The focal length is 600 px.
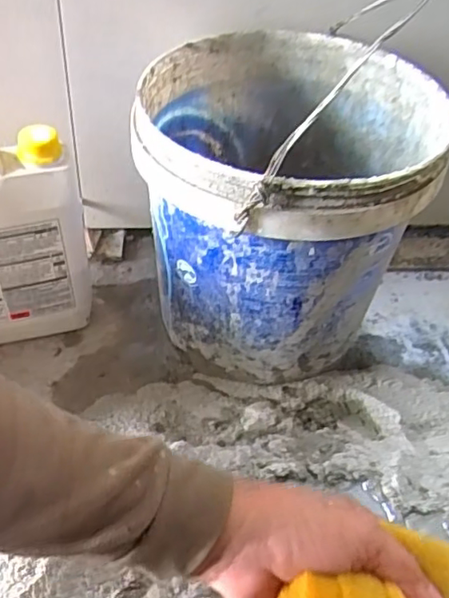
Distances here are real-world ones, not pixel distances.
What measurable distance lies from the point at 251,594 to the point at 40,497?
0.121 metres

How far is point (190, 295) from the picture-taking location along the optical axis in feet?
2.102

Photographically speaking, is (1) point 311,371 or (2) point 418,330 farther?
(2) point 418,330

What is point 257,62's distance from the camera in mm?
716

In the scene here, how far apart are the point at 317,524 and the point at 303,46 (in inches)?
22.40

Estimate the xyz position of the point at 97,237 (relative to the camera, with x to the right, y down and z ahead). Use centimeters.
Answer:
(-19.0, -9.2, 89.1)

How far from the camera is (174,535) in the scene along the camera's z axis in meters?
0.288

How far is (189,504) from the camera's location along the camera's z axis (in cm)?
28.6

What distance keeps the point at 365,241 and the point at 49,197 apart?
322 millimetres

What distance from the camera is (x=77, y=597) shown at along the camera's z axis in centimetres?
47.4

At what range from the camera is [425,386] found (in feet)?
2.434

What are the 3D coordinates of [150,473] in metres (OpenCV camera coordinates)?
(-0.035, 0.083, 0.282)

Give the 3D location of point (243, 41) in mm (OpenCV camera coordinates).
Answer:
(20, -291, 692)

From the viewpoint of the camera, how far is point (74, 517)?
0.866 ft

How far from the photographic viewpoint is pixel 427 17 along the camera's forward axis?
809 mm

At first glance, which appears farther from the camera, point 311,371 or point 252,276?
point 311,371

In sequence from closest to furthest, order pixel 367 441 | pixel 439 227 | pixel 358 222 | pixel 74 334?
pixel 358 222
pixel 367 441
pixel 74 334
pixel 439 227

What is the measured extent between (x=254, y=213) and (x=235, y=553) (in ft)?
0.945

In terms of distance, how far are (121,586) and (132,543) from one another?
243 mm

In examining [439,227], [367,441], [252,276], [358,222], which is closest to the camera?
[358,222]

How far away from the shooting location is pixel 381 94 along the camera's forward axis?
694 mm

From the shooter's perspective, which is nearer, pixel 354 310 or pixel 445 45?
pixel 354 310

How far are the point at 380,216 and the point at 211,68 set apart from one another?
29.7cm
